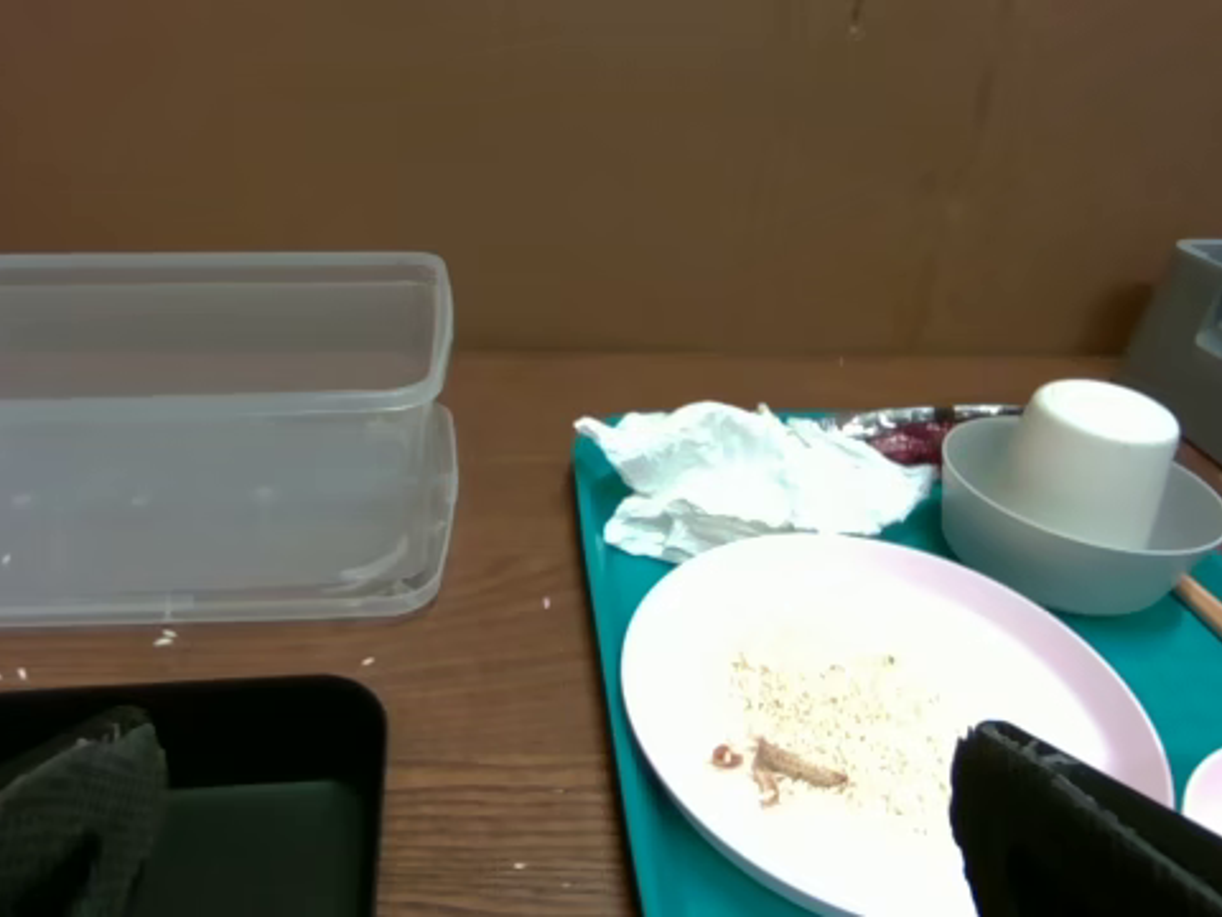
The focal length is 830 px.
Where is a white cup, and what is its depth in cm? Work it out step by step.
Pixel: (1095, 436)
Edge pixels: (1066, 532), (1110, 386)
Size in pixels = √((1110 - 1066)² + (532 - 386)²) = 152 px
Physical size ≈ 6.7 cm
Depth = focal length · physical size / size in pixels = 830 · 6.7 / 152 = 36.6 cm
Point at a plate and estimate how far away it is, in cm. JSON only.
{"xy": [841, 594], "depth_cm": 35.6}
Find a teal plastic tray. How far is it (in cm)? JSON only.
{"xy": [1213, 704], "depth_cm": 32.2}
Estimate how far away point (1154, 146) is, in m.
0.57
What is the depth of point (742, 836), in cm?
25.6
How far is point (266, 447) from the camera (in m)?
0.32
